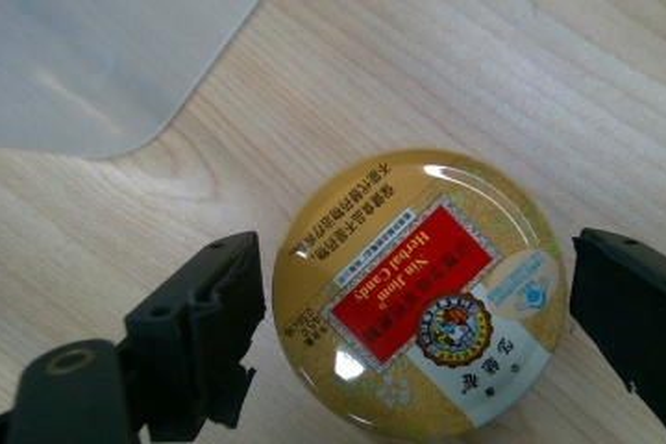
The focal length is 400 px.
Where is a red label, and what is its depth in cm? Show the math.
Pixel: (437, 259)
Edge pixels: (357, 336), (467, 231)
Span in the image = √((467 - 357)² + (336 - 231)²) = 152 px
Real span ≈ 3.5 cm
Depth = focal length × real span / span in the image = 400 × 3.5 / 152 = 9.2 cm
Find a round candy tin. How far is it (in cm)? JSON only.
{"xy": [420, 287], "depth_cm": 9.3}
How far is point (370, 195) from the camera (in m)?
0.093
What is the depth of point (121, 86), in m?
0.115
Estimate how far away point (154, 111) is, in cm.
11.5
